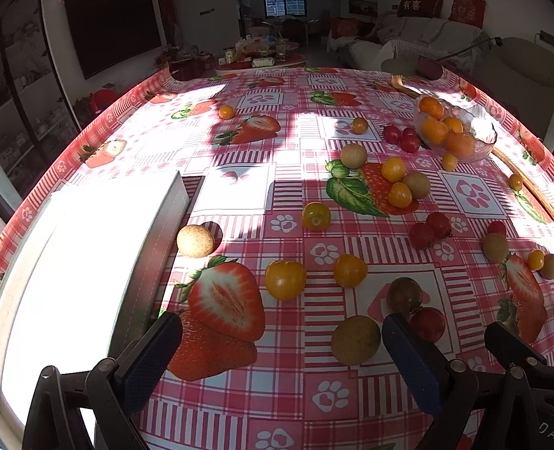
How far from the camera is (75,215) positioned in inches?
6.64

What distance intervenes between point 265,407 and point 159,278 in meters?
0.110

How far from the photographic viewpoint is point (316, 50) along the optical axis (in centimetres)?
330.3

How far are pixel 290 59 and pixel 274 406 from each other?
2045 millimetres

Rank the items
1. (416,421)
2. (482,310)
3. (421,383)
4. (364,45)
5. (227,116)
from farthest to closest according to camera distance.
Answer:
(364,45) > (227,116) > (482,310) > (416,421) > (421,383)

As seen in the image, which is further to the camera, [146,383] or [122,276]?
[122,276]

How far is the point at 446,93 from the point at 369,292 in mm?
592

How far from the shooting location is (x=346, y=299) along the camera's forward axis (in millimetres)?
139

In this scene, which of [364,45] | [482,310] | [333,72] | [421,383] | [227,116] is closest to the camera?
[421,383]

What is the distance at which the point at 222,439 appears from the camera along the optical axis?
0.087 meters

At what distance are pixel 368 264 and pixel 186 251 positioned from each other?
0.403 feet

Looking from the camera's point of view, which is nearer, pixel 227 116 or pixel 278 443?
pixel 278 443

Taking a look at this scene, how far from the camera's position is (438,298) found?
13.0 centimetres

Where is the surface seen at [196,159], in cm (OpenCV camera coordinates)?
(-9.2, -7.6, 26.1)

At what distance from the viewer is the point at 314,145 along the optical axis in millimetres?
258

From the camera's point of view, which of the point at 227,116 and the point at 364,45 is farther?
the point at 364,45

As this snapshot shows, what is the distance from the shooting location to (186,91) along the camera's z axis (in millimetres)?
497

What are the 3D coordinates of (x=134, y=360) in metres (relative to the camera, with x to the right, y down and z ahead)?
(-0.050, 0.045, 0.062)

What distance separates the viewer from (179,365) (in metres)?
0.117

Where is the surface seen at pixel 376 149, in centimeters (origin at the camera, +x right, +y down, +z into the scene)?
(11.3, -8.8, 24.9)

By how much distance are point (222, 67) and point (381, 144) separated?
187.2 centimetres

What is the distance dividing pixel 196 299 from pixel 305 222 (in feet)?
0.298

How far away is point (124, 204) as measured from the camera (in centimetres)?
16.6
